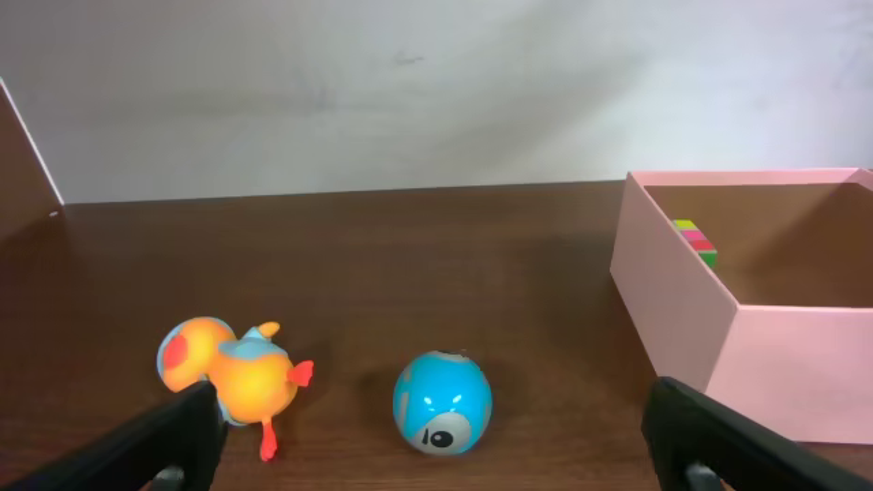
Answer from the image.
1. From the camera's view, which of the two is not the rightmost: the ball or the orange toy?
The orange toy
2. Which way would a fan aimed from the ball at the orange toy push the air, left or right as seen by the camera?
Left
